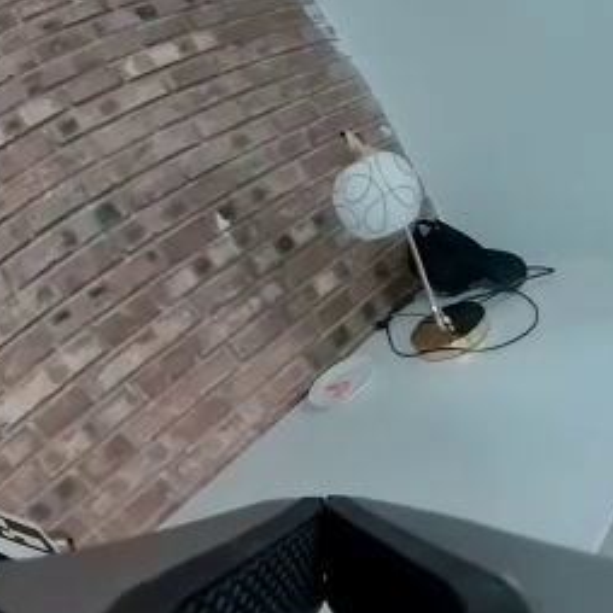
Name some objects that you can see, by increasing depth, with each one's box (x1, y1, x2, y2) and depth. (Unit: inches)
1. white table lamp: [333, 142, 488, 360]; 18.7 in
2. white round object: [333, 152, 425, 239]; 18.8 in
3. white round object: [309, 357, 376, 408]; 28.7 in
4. black bag: [413, 220, 529, 294]; 29.7 in

